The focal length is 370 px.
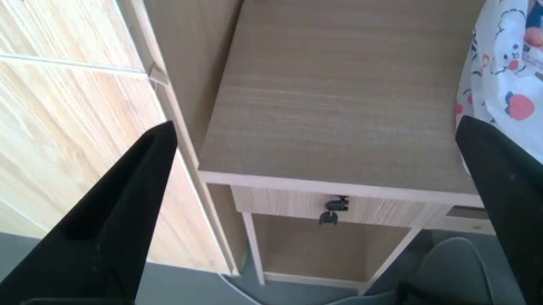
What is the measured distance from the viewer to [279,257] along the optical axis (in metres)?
0.97

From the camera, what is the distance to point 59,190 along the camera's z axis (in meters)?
0.68

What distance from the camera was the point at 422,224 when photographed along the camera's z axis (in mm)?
531

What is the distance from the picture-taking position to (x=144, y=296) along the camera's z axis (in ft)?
3.41

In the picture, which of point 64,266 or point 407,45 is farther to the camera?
point 407,45

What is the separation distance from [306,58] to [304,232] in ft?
1.93

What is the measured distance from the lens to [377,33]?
561mm

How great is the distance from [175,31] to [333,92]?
21.7cm

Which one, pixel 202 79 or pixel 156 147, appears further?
pixel 202 79

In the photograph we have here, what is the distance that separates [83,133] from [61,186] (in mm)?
223

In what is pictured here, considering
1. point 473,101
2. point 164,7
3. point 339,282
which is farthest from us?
point 339,282

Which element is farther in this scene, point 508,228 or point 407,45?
point 407,45

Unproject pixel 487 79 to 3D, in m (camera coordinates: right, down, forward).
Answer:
(0.251, -0.085, 0.425)

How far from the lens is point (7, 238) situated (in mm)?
1160

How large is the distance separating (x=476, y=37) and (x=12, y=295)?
53.2cm

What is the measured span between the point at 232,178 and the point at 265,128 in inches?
3.02

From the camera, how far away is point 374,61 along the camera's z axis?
52.8 cm

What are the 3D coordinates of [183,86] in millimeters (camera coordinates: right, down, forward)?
(-102, -76, 432)

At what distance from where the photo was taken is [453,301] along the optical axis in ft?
3.31

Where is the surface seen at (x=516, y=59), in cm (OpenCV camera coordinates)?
(26.3, -10.0, 39.1)

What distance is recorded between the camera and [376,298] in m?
1.02

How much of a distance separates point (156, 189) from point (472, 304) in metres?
1.14

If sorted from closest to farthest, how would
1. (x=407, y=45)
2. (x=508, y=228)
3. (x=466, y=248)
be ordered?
1. (x=508, y=228)
2. (x=407, y=45)
3. (x=466, y=248)
